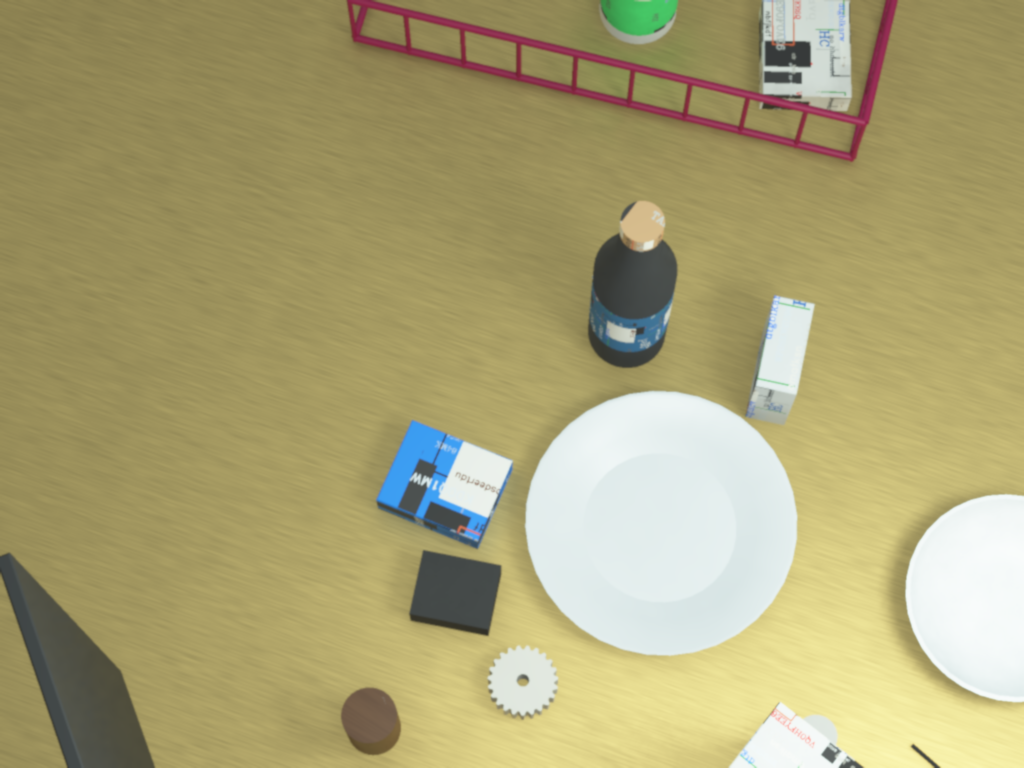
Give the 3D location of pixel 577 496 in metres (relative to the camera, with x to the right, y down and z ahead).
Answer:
(0.049, 0.084, 1.708)

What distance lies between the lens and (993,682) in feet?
5.43

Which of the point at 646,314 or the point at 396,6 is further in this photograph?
the point at 396,6

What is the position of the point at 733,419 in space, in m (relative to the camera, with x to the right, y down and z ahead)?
(0.166, 0.027, 1.710)

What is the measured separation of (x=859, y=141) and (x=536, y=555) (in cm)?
40.8

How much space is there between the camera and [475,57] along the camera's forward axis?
71.77 inches

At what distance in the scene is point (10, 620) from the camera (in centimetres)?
168.8

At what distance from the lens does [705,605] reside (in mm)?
1682

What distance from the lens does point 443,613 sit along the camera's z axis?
1662mm

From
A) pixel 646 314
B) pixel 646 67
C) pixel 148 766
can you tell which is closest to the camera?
pixel 148 766

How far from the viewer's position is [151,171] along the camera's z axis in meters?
1.79

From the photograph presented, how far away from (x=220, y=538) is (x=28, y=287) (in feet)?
0.83

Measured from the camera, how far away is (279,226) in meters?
1.78

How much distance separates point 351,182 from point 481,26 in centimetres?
16.9

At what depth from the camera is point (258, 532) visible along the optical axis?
1707mm

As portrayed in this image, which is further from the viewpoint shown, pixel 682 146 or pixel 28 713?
pixel 682 146

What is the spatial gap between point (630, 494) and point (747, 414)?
10.9cm
